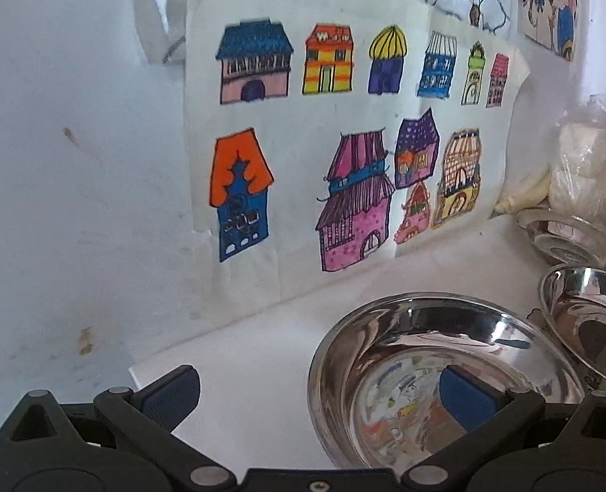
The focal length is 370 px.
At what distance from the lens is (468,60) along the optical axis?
11.52 inches

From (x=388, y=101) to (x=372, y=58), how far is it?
37mm

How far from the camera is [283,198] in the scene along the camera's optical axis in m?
0.244

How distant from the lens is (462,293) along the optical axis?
0.286 metres

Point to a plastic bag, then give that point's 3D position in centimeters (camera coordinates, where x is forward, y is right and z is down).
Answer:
[600,165], at (37.3, 39.3, -11.9)

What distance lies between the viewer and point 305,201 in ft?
0.838

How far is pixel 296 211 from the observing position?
0.836 ft

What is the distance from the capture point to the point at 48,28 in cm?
12.1

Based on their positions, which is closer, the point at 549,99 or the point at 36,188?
the point at 36,188

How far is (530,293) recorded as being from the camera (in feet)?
0.946

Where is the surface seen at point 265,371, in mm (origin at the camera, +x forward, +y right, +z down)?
(217, -23, 76)

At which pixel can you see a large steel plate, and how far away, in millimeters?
[415,349], 218 millimeters

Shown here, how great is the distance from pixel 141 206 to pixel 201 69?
8.0 centimetres

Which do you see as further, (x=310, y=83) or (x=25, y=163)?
(x=310, y=83)

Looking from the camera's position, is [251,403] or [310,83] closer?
[251,403]

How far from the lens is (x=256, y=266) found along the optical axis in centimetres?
25.3

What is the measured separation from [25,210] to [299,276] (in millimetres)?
194

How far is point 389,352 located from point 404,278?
0.327 feet

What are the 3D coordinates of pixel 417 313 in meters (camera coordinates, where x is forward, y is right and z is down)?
(0.226, 0.072, 0.043)
